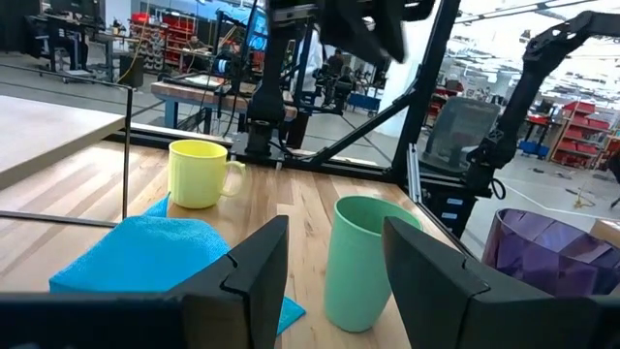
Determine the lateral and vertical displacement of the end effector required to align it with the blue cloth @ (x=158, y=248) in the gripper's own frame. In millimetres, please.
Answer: left by 159 millimetres; down by 112 millimetres
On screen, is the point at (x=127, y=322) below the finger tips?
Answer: yes
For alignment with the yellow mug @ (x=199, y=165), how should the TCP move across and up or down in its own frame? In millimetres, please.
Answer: left by 176 millimetres; down by 84 millimetres
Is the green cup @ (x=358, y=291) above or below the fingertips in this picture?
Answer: below
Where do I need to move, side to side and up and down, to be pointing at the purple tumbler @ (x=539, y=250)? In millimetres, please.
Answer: right by 152 millimetres; down by 70 millimetres
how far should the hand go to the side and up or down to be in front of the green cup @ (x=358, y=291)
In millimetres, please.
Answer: right by 33 millimetres; down by 144 millimetres
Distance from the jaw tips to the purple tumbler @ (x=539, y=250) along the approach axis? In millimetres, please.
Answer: 95 millimetres
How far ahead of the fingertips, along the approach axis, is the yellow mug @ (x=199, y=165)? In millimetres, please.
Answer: 337 millimetres
